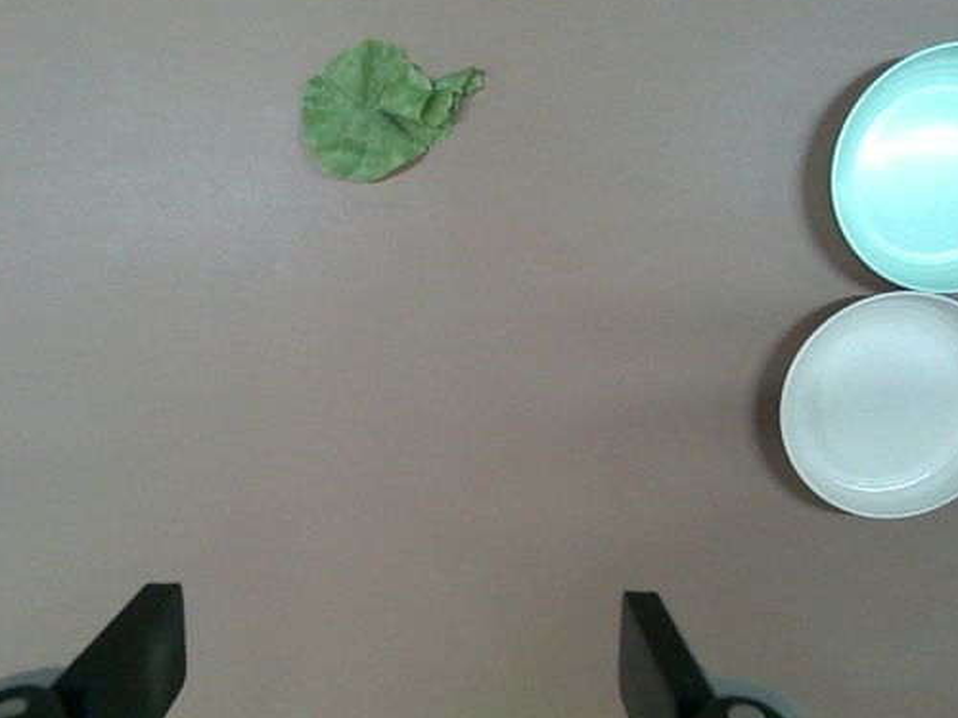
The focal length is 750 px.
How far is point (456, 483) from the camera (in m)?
0.668
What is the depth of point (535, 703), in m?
0.700
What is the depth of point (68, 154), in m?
0.629
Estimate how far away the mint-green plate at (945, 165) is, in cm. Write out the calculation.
Real size ≈ 19.6 cm
Edges: (944, 44), (944, 291)
Apparent size = 291 − 44 = 247 px
Depth = focal length × real size ÷ apparent size = 750 × 19.6 ÷ 247 = 59.5 cm
